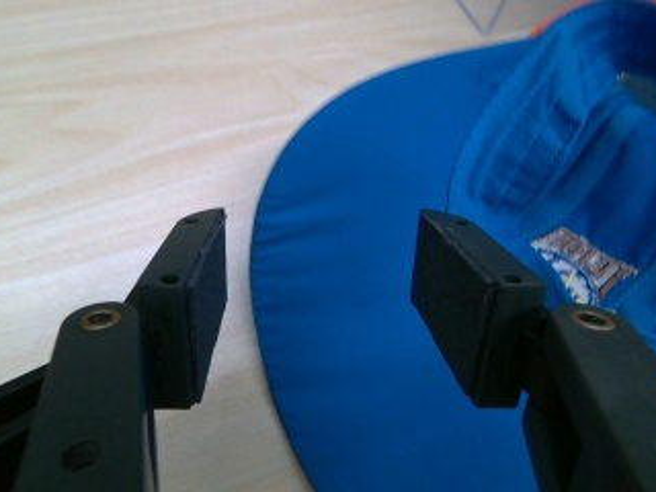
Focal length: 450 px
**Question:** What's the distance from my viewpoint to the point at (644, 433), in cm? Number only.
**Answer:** 5.3

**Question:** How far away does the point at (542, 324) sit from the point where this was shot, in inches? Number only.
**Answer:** 3.1

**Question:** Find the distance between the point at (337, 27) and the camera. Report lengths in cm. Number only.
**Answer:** 21.4

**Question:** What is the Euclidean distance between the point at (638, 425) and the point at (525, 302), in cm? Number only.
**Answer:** 2.7

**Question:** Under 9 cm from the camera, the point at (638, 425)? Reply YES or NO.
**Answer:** YES

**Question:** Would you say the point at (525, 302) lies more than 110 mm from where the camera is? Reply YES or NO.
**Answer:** NO

